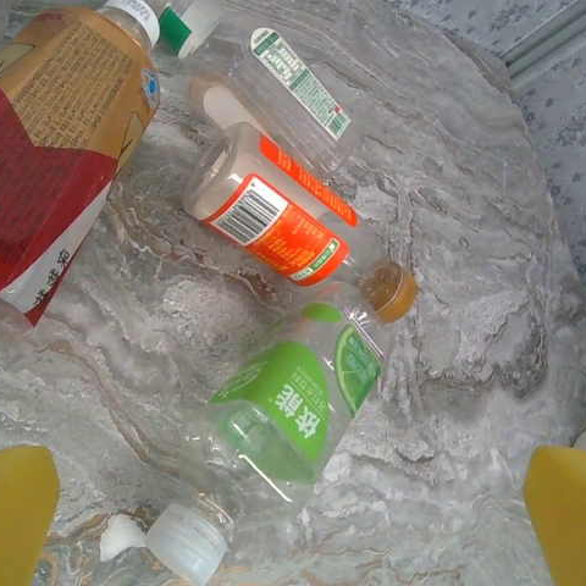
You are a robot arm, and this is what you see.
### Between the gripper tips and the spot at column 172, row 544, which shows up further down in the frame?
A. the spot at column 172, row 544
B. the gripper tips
A

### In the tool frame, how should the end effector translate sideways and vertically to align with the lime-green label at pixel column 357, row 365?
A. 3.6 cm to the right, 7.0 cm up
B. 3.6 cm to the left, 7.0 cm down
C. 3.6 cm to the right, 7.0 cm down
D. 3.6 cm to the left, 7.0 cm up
C

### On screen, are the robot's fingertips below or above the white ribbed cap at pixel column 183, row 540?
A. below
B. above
B

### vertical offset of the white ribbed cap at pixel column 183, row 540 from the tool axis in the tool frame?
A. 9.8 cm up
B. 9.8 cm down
B

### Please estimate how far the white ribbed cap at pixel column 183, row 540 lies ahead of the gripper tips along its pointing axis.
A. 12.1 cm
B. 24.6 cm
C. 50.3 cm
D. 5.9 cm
D

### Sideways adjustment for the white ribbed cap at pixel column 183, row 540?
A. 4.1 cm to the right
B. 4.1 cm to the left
B

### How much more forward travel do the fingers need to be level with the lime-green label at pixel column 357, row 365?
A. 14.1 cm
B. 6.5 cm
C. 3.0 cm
A

